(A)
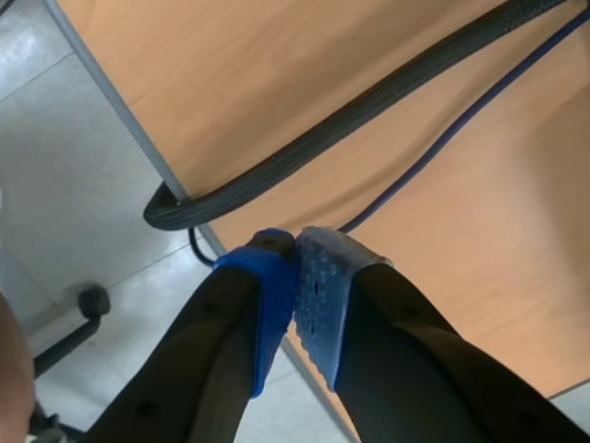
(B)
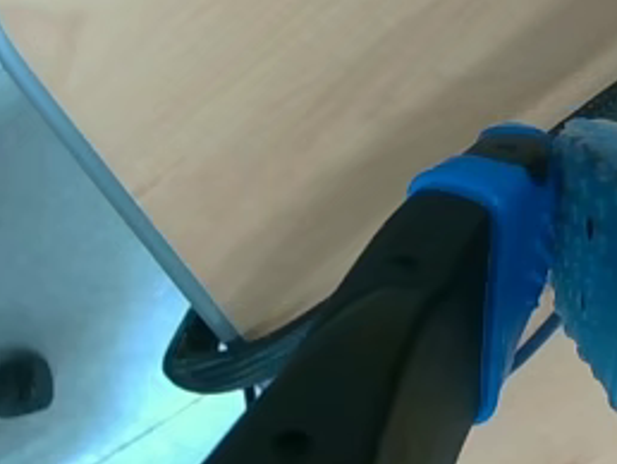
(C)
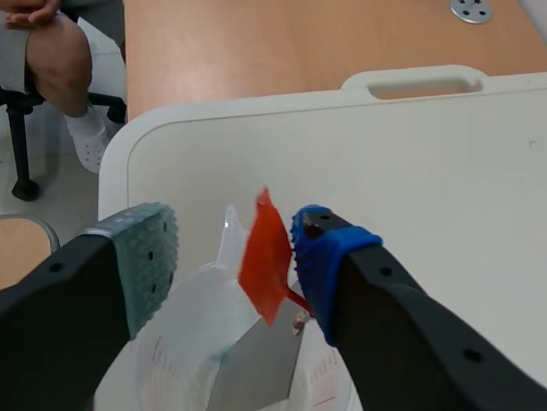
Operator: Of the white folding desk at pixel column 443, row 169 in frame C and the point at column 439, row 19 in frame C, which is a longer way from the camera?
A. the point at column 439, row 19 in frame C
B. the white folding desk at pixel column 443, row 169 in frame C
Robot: A
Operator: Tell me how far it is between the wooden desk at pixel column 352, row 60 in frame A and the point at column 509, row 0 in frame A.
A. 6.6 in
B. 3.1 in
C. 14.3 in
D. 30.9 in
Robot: B
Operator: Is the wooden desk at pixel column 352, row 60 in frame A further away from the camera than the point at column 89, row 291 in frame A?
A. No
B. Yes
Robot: A
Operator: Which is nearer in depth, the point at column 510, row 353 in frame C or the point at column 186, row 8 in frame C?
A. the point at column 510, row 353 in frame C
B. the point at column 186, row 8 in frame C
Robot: A
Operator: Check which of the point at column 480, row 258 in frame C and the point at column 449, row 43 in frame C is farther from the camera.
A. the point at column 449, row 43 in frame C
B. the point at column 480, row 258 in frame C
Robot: A
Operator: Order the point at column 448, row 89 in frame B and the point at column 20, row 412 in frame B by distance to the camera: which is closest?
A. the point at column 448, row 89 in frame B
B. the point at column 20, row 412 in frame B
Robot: A
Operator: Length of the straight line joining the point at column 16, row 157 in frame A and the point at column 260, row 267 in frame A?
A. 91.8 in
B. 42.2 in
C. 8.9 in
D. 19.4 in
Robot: B
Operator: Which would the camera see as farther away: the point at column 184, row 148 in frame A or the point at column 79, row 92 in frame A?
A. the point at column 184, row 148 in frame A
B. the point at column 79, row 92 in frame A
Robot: B
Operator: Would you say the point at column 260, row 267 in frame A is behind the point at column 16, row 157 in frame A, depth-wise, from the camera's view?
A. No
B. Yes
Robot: A
